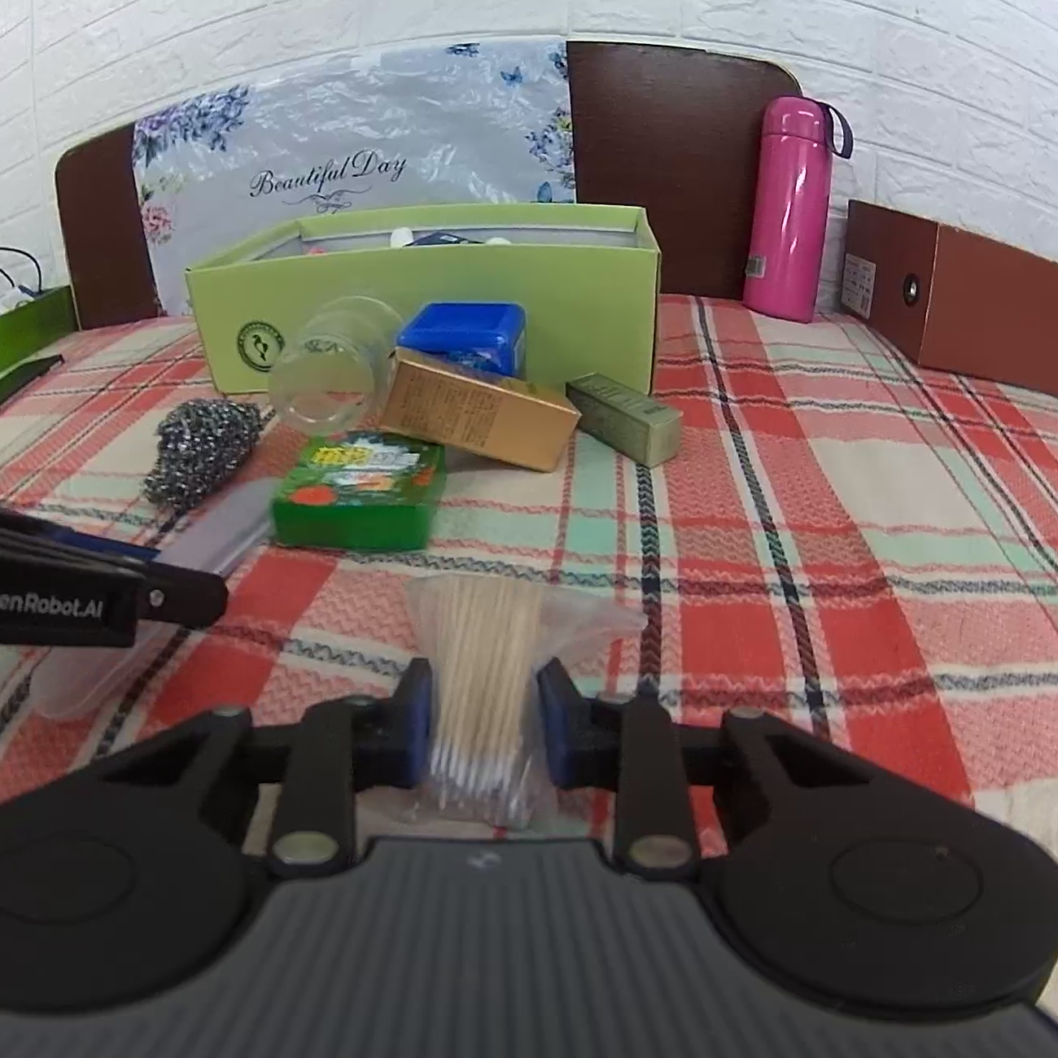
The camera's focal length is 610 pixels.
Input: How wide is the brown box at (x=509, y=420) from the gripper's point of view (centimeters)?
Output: 3.5 cm
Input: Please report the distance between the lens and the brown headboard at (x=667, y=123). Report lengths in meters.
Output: 0.429 m
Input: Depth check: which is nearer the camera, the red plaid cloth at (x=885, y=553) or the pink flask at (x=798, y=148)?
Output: The red plaid cloth
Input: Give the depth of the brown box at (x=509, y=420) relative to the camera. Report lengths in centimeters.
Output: 25.7 cm
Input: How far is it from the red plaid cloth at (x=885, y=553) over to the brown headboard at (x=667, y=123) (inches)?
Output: 16.9 in
